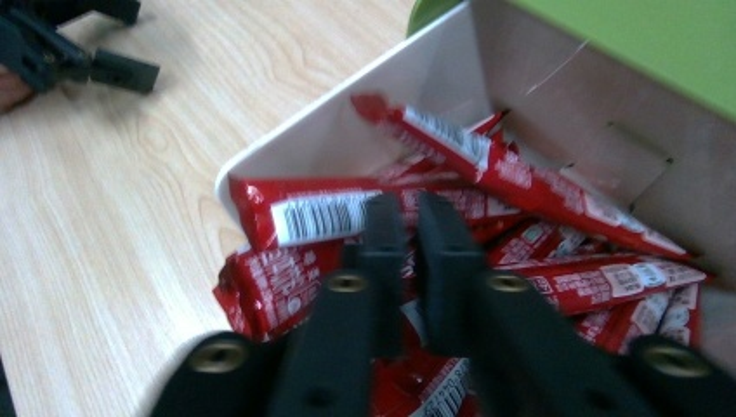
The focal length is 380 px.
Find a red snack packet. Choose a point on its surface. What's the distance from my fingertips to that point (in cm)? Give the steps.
Where the fingertips would meet: at (397, 230), depth ≈ 11.2 cm
Red snack packet: at (532, 188), depth ≈ 11.3 cm
Ahead = object depth - fingertip depth = 11.3 - 11.2 = 0.1 cm
Right of the fingertips ≈ 4.1 cm
Down from the fingertips ≈ -1.2 cm
Straight-line distance = sqrt(ahead^2 + right^2 + down^2) = sqrt(0.1^2 + 4.1^2 + (-1.2)^2) = 4.3 cm
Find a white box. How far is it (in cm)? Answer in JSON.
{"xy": [601, 125], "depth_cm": 14.3}
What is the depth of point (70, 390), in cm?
18.5
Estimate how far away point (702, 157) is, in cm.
12.0
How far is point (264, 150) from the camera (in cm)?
10.8
